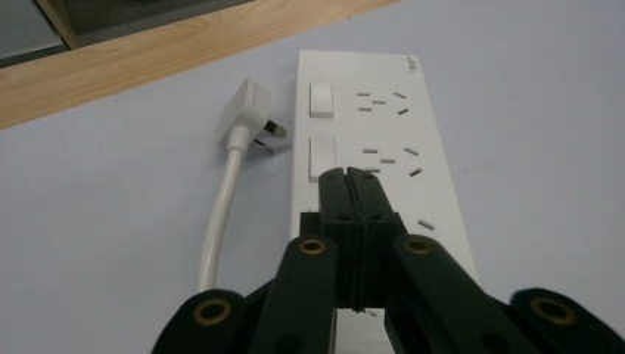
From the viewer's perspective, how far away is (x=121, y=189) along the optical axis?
0.185m

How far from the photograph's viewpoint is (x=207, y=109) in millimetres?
221

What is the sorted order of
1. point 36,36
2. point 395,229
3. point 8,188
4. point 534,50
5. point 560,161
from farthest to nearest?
point 36,36
point 534,50
point 560,161
point 8,188
point 395,229

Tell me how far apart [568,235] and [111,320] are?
0.808 feet

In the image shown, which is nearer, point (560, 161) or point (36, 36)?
point (560, 161)

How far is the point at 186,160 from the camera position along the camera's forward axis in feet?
0.650

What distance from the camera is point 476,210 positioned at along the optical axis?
7.45 inches

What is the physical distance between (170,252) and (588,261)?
0.227 meters

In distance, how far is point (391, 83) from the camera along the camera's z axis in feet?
0.678

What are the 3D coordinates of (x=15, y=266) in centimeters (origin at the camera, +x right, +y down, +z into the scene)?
(-14.9, 4.5, 15.9)

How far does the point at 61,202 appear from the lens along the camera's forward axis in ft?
0.586

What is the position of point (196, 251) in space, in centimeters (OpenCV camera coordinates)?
(-6.1, 3.9, 16.8)

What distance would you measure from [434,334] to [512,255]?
151mm

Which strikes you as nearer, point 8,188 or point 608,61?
point 8,188

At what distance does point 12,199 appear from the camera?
17.8 centimetres

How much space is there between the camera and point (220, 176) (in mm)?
193

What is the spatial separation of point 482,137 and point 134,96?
0.244 metres
